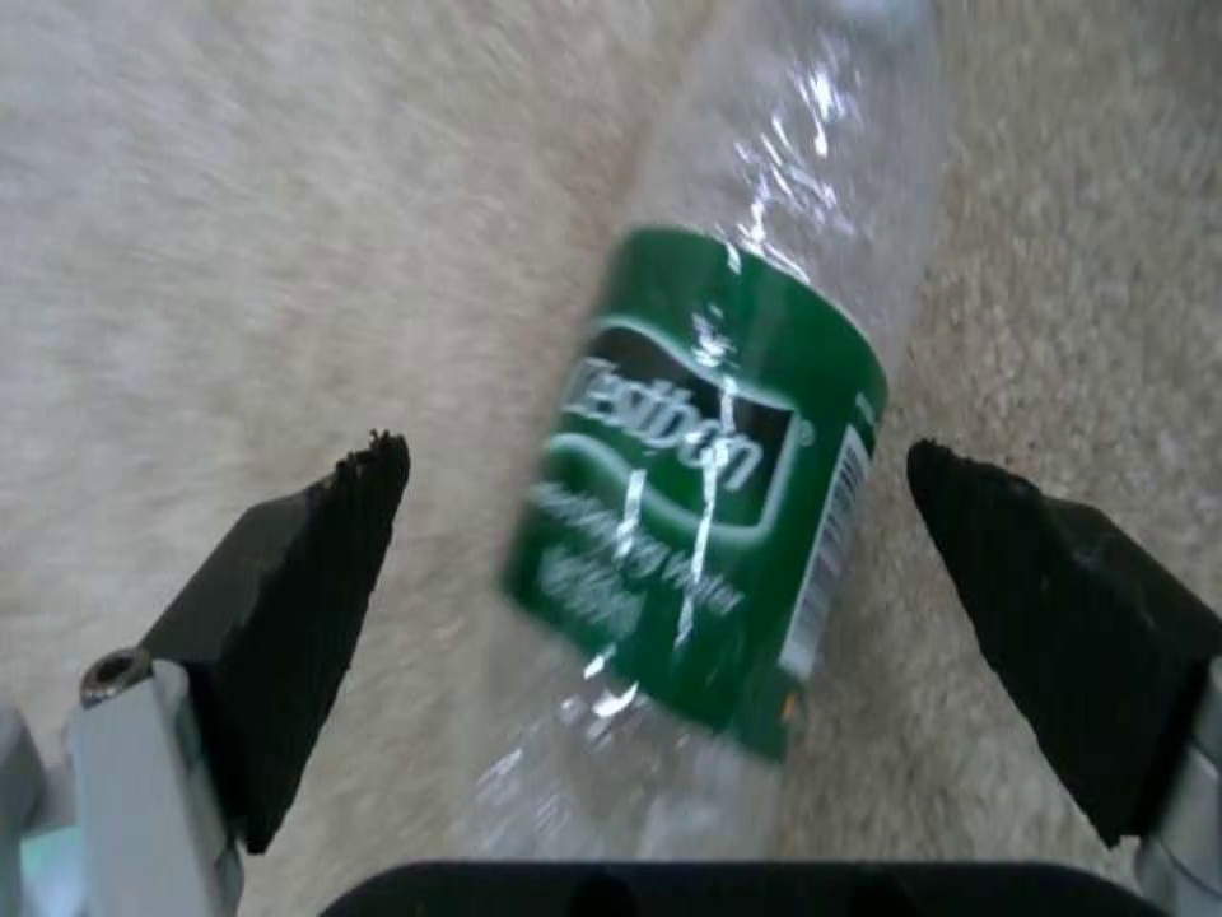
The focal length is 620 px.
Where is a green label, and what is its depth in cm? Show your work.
Position in the image: (681, 545)
Edge pixels: (551, 436), (848, 533)
Apparent span = sqrt((848 - 551)^2 + (533 - 436)^2) = 312 px
True span: about 5.9 cm
Distance = focal length * true span / apparent span = 620 * 5.9 / 312 = 11.7 cm
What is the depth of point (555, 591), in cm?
11.4
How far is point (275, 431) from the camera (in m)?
0.191
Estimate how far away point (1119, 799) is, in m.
0.077
